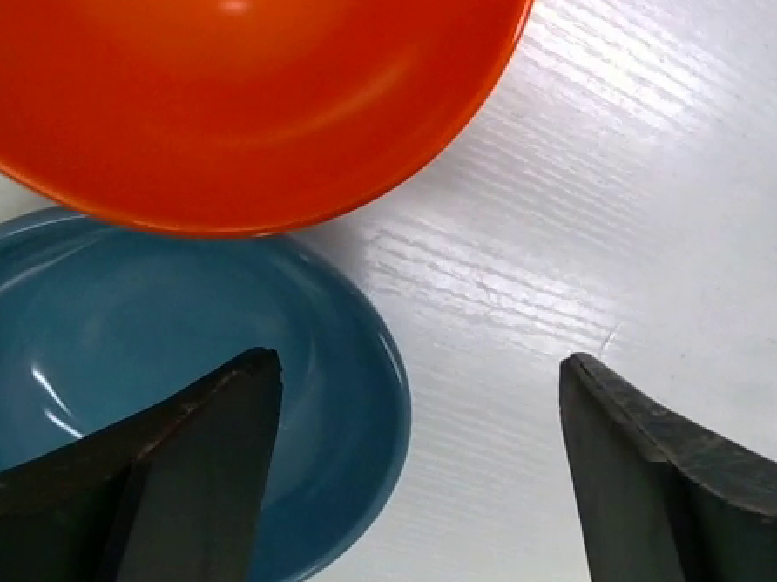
Q1. What's the approach-axis offset to the blue bowl at pixel (x=60, y=323) from the fingertips? (Unit: inches)
A1. roughly 0.9 in

Q2. gripper to the orange bowl at pixel (x=183, y=46): go left or go right?
A2. left

Q3. Would the hand remain short of the orange bowl at pixel (x=183, y=46) following a 4.1 in forward move along its axis? (Y/N)
A3. N

Q4. to reach the blue bowl at pixel (x=60, y=323) do the jaws go right? (Y/N)
A4. N

